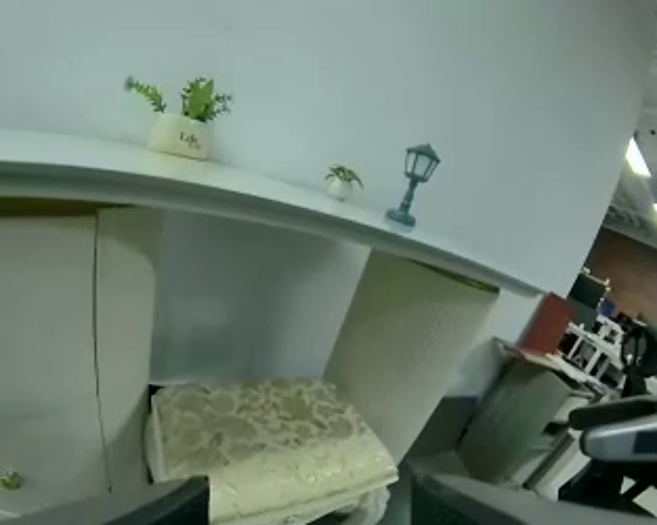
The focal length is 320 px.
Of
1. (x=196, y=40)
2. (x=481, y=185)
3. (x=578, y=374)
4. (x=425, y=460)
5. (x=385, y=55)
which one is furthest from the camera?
(x=425, y=460)

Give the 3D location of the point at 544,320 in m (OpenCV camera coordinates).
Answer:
(1.177, 0.275, 1.515)

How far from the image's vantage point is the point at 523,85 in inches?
39.75

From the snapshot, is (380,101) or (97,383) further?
(380,101)

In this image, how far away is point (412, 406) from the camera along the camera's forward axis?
0.618 m

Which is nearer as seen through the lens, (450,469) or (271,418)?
(271,418)

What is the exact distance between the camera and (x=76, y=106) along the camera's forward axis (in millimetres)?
586

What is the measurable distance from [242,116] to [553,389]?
1604 millimetres

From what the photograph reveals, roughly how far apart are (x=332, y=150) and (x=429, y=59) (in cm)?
40.9

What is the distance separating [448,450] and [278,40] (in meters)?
2.007

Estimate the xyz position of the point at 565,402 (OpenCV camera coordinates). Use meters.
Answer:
(1.080, 0.583, 1.141)

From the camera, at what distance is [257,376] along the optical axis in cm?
100.4

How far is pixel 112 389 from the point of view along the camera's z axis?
358 mm

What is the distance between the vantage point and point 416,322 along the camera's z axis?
0.568 m

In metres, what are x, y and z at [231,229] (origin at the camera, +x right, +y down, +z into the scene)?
(-0.251, -0.089, 0.816)

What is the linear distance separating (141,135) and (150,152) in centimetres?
15.0

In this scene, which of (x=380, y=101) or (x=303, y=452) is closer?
(x=303, y=452)

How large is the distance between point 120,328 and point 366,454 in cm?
41.4

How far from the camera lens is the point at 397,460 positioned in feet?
2.350

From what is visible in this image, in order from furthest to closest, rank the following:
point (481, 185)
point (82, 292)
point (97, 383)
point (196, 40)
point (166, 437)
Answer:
point (481, 185) → point (196, 40) → point (166, 437) → point (97, 383) → point (82, 292)

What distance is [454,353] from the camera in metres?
0.595

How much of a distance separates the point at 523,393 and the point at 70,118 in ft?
6.481

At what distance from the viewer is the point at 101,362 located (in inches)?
12.90
